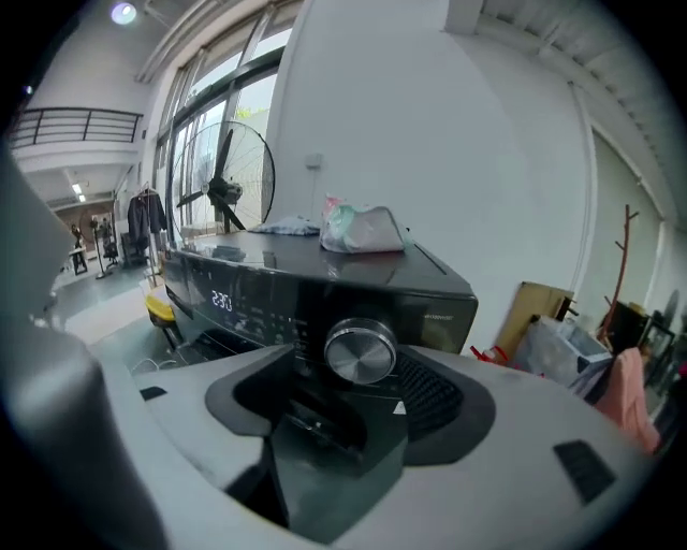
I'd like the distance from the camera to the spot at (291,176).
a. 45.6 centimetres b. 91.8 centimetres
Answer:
b.
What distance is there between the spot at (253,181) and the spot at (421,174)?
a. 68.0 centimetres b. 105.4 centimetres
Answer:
b.
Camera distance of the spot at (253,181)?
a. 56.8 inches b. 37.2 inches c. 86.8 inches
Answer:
b.
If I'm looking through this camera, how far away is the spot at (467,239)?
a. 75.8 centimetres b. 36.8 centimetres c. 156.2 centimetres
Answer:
a.
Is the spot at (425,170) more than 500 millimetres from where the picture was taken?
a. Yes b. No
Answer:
a.
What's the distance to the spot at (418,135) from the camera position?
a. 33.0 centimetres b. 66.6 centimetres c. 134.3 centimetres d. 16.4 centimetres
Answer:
b.
